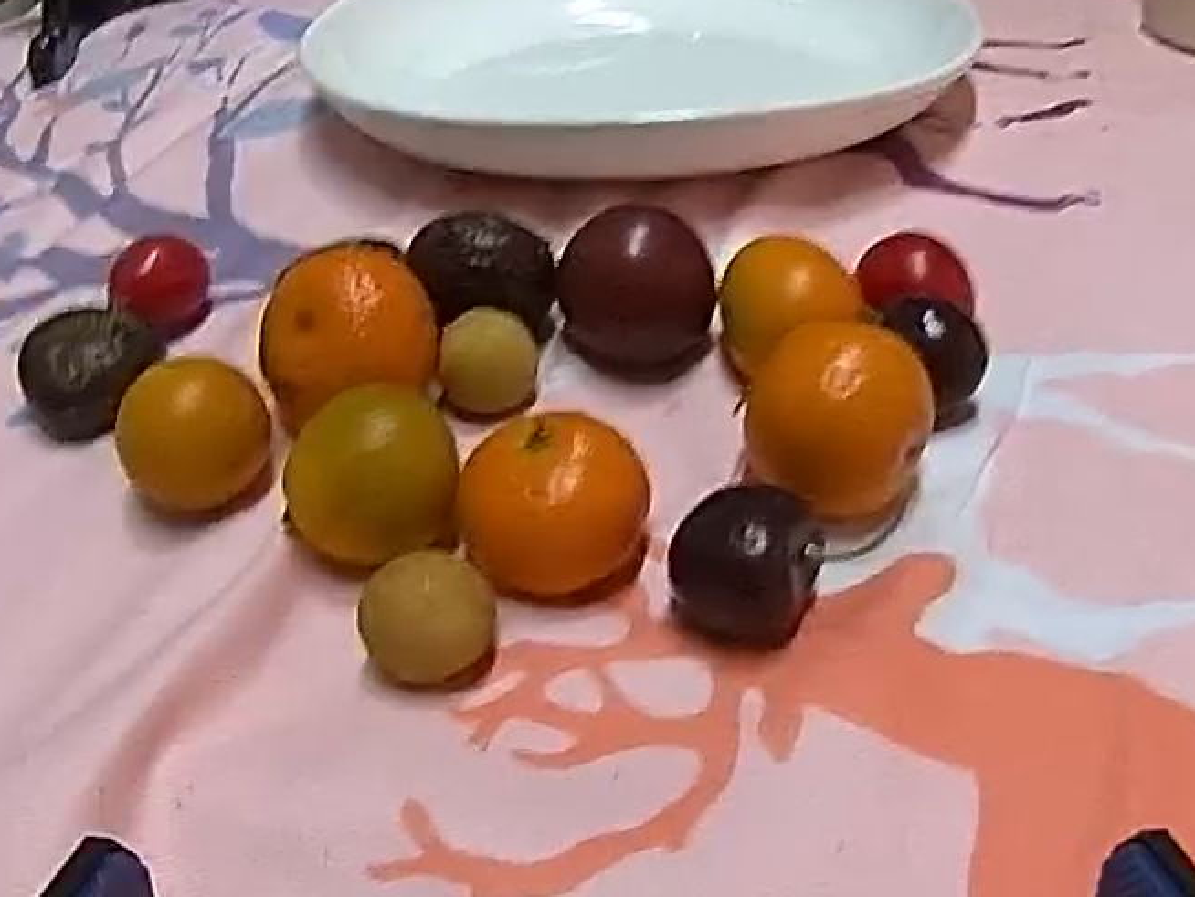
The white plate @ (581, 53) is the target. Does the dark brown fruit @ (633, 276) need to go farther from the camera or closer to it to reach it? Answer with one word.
Farther
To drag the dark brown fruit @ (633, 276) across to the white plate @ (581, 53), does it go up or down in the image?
Up
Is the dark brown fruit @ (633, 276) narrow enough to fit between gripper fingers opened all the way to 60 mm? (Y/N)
Y
